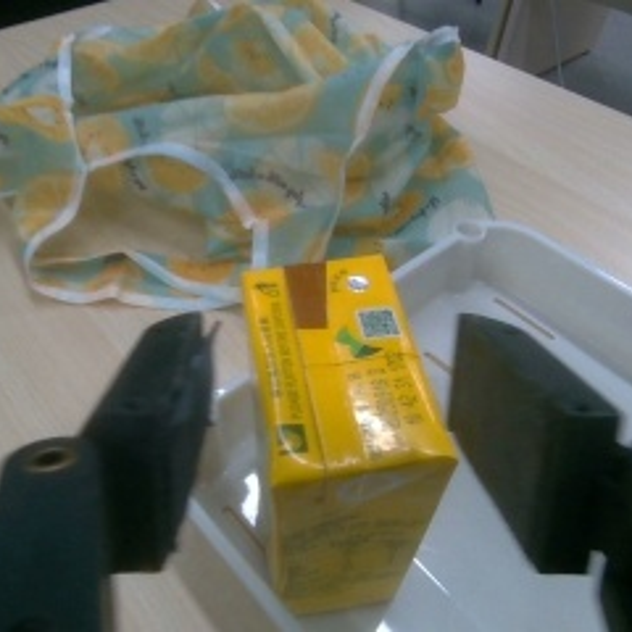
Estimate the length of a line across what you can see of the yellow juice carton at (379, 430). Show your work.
Real size ≈ 3.8 cm
Opposite edges: (266, 440), (444, 425)
Size in pixels = √((444 - 266)² + (440 - 425)²) = 179 px
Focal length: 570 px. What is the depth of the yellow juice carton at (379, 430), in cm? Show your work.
Distance = focal length · real size / size in pixels = 570 · 3.8 / 179 = 12.1 cm
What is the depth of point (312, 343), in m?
0.138
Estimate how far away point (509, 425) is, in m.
0.081
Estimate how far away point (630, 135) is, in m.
0.412
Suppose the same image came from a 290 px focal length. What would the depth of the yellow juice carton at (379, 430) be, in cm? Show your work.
Distance = focal length · real size / size in pixels = 290 · 3.8 / 179 = 6.2 cm
